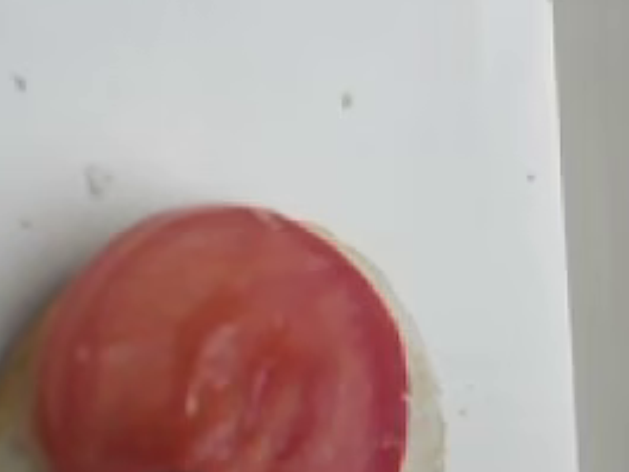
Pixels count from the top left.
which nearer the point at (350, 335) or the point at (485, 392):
the point at (350, 335)
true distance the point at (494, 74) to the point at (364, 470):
97 millimetres
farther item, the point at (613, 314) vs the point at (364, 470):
the point at (613, 314)
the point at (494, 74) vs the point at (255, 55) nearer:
the point at (255, 55)
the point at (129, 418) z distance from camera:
143 millimetres
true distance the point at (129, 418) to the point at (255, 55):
66 millimetres
